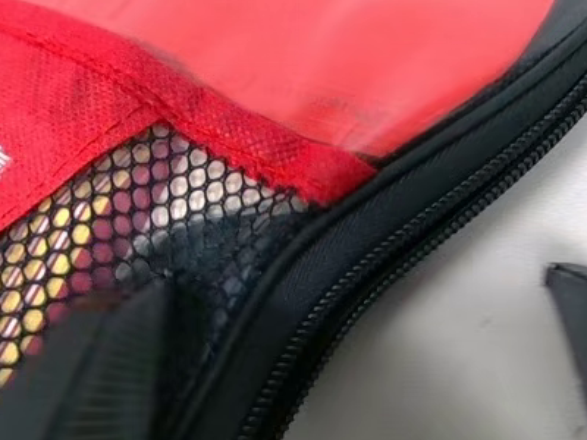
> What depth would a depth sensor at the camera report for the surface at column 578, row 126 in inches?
4.4
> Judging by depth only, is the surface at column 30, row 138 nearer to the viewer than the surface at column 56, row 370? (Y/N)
N.
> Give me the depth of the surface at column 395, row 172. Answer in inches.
3.8
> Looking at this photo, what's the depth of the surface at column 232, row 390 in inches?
3.5
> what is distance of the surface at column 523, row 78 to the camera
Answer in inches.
4.2
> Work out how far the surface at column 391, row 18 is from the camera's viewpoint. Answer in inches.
4.7
